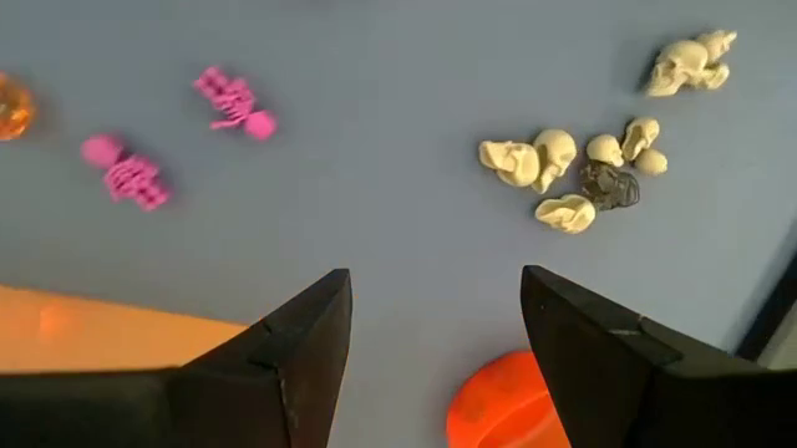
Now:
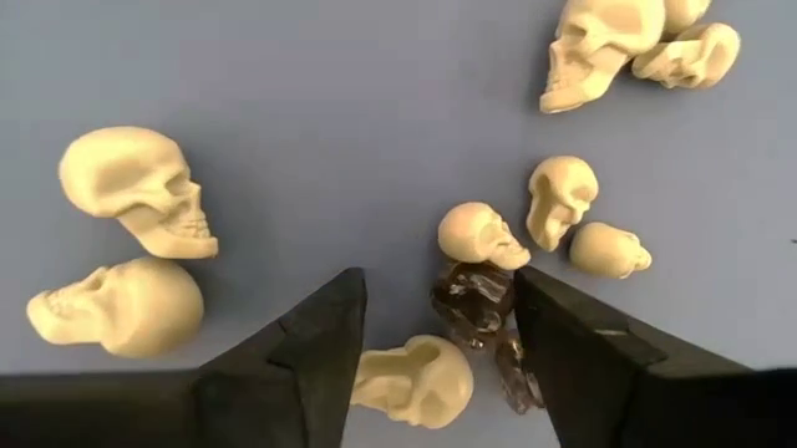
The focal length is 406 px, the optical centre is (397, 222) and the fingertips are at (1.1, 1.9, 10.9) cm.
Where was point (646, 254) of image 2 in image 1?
[668, 166]
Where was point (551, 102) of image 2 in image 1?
[652, 93]
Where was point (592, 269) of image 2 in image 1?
[646, 170]
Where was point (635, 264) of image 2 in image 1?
[664, 170]
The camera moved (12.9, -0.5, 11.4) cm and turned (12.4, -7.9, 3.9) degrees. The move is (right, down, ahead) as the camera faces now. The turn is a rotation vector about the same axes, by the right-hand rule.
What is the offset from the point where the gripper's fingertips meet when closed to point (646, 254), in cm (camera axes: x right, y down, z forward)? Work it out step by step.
Match in image 1: (668, 166)
Lens distortion: small
Without the rotation = (668, 166) rotated by (-12.4, 7.9, -3.9) degrees = (752, 231)
Parallax in x = 752 - 646 = 106 px
Pixels from centre = 752 - 397 = 355 px
Depth = (focal length · move right - pixels from centre · move ahead) / parallax = (406 · 12.9 - 355 · 11.4) / 106 = (5237.4 - 4047) / 106 = 1190.4 / 106 = 11.2 cm
Right of the camera = (x - centre x) · depth / focal length = (646 - 397) · 11.2 / 406 = 6.9 cm
Down from the camera = (y - centre y) · depth / focal length = (254 - 222) · 11.2 / 406 = 0.9 cm
Offset = (right, down, depth) - fingertips = (6.9, 0.9, 11.2) - (1.1, 1.9, 10.9) = (5.8, -1.0, 0.3) cm
Between the fingers? no
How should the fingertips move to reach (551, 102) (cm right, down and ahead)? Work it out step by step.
Match in image 1: (652, 93)
Lens distortion: small
Without the rotation = (652, 93) rotated by (-12.4, 7.9, -3.9) degrees = (715, 157)
Parallax in x = 715 - 551 = 164 px
Pixels from centre = 715 - 397 = 318 px
Depth = (focal length · move right - pixels from centre · move ahead) / parallax = (406 · 12.9 - 318 · 11.4) / 164 = (5237.4 - 3625.2) / 164 = 1612.2 / 164 = 9.8 cm
Right of the camera = (x - centre x) · depth / focal length = (551 - 397) · 9.8 / 406 = 3.7 cm
Down from the camera = (y - centre y) · depth / focal length = (102 - 222) · 9.8 / 406 = -2.9 cm
Offset = (right, down, depth) - fingertips = (3.7, -2.9, 9.8) - (1.1, 1.9, 10.9) = (2.6, -4.8, -1.1) cm
Between the fingers? no
